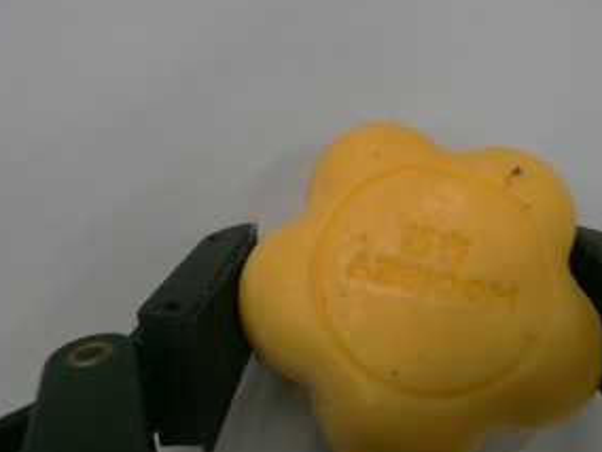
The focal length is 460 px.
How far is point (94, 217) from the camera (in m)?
0.11
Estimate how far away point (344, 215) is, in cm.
7.2
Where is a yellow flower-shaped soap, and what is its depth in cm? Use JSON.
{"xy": [416, 308], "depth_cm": 6.7}
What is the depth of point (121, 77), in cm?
12.7
